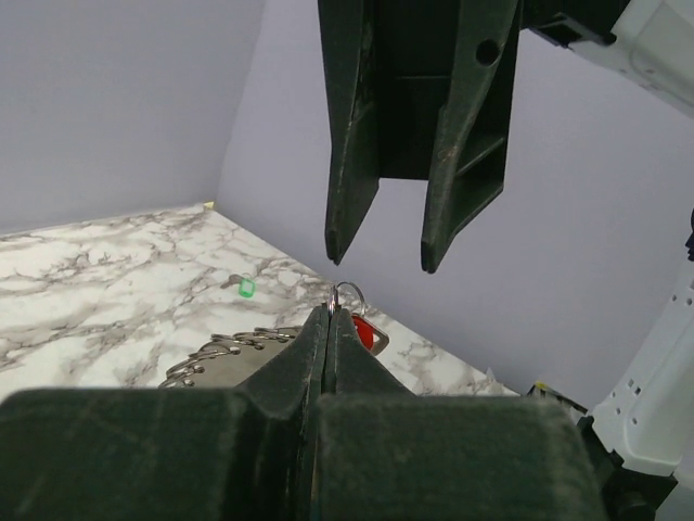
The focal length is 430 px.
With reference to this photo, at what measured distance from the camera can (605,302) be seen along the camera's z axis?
670 millimetres

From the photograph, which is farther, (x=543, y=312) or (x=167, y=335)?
(x=543, y=312)

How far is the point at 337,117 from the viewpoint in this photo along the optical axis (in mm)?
167

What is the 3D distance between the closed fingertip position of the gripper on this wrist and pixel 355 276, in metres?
0.685

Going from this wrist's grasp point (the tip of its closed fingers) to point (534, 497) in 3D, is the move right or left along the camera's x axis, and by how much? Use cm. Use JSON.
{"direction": "right", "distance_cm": 1.9}

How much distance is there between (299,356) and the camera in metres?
0.099

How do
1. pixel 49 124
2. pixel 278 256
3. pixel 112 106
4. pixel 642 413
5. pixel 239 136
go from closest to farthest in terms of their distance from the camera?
1. pixel 642 413
2. pixel 49 124
3. pixel 112 106
4. pixel 278 256
5. pixel 239 136

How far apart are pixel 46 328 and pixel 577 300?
0.736 m

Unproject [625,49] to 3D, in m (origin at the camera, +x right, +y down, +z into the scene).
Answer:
(0.158, -0.124, 0.241)

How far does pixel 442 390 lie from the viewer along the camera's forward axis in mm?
634

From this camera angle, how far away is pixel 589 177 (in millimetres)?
637

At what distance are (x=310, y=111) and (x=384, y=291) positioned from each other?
1.205 ft

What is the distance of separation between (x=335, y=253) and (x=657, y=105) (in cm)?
64.3

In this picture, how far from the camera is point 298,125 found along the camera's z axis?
81.1 centimetres

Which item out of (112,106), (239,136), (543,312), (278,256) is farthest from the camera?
(239,136)

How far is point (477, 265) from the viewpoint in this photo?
73.6 cm

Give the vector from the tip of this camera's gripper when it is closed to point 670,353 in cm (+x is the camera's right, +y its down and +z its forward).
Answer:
(27.6, 5.5, 20.3)

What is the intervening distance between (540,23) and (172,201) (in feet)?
2.469

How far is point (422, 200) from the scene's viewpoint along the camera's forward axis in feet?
2.444

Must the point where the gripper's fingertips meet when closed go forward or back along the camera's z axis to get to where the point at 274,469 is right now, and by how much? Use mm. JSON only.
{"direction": "back", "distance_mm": 97}

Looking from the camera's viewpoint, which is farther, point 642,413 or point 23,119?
point 23,119

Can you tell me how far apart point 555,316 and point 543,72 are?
1.262 ft

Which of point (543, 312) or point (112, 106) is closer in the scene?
point (112, 106)

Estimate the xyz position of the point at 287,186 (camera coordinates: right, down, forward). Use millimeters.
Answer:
(-125, -160, 854)

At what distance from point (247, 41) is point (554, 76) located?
53.6 centimetres

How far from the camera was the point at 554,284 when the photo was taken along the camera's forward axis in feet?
2.278

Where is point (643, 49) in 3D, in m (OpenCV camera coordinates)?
(0.167, -0.123, 0.239)
